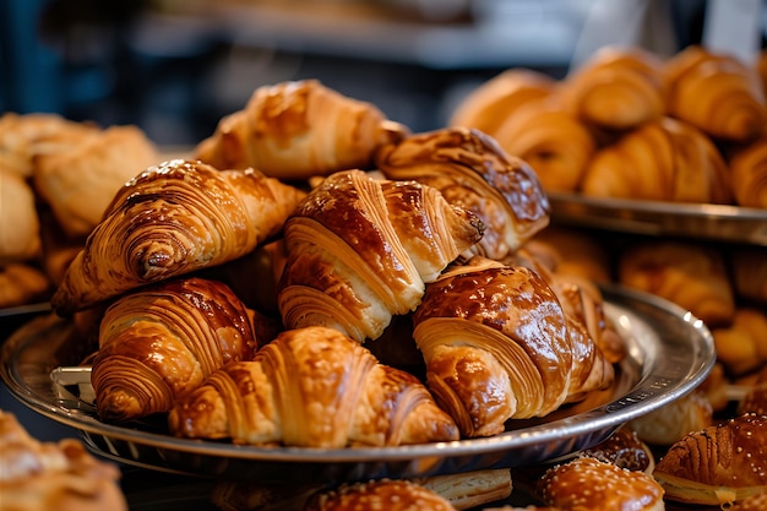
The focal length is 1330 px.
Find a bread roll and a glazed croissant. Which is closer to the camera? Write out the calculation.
Bread roll: at (91, 175), depth ≈ 87.6 cm
Glazed croissant: at (313, 397), depth ≈ 63.6 cm
Depths: 63.6 < 87.6
Answer: glazed croissant
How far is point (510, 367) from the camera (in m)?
0.681
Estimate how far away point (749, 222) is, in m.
0.906
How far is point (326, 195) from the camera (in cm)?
72.0
